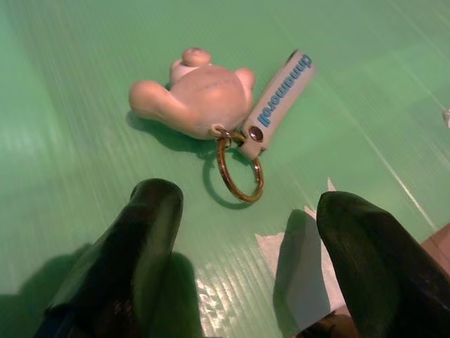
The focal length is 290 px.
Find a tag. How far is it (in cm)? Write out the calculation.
Position in the image: (288, 84)
Edges: (262, 96), (286, 112)
Size in pixels = √((286 − 262)² + (112 − 96)²) = 29 px
Real size ≈ 1.4 cm
Distance from the camera = focal length × real size / size in pixels = 290 × 1.4 / 29 = 14.0 cm
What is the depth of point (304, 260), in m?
0.12
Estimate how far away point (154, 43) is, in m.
0.15
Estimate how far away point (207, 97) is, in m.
0.11
